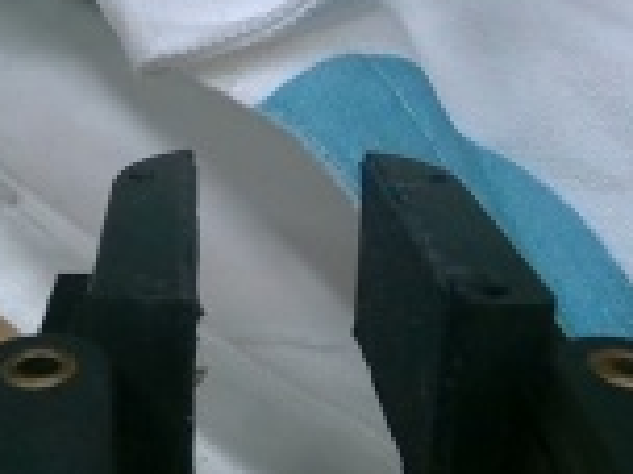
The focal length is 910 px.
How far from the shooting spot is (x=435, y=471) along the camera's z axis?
3.27 inches

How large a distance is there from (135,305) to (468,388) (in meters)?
0.029

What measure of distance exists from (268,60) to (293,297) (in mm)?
61

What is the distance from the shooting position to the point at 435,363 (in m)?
0.081

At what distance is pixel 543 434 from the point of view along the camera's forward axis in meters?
0.077

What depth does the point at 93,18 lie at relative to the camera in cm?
21.6

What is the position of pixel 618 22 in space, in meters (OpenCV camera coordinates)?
(0.056, -0.040, 0.175)

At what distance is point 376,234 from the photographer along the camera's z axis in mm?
98

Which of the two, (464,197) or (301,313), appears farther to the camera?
(301,313)

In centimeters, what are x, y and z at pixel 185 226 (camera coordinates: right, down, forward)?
(-1.3, -0.1, 8.9)

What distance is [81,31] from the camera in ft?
0.701

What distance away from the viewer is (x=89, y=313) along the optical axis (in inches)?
2.96

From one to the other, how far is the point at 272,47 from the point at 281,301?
0.204 feet

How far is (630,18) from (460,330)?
119 millimetres

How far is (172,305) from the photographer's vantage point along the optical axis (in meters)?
0.076

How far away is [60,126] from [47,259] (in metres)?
0.033

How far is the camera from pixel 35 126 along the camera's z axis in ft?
0.664

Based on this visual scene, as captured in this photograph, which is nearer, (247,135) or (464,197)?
(464,197)

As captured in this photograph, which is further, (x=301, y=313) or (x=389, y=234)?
(x=301, y=313)

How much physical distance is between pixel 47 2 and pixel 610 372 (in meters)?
0.182

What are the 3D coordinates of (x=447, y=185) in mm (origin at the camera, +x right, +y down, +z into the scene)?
(14, -6, 100)
